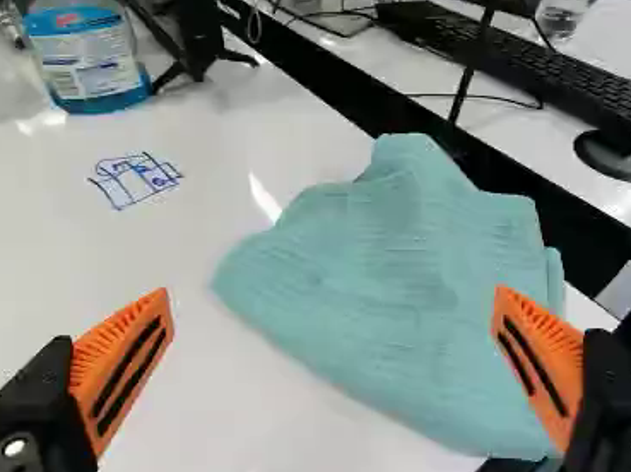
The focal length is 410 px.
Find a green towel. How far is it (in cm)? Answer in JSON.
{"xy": [371, 281], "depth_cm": 29.8}
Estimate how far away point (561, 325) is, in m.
0.14
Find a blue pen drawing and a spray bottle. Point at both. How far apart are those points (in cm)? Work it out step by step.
Blue pen drawing: pixel (132, 178), depth ≈ 40.9 cm
Spray bottle: pixel (79, 29), depth ≈ 43.0 cm
Offset across the image ≈ 17.3 cm
Depth offset = 43.0 - 40.9 = 2.1 cm
Distance = √(offset across the image² + depth offset²) = √(17.3² + 2.1²) = 17.4 cm
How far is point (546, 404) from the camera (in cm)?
13.6
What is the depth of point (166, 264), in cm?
33.0
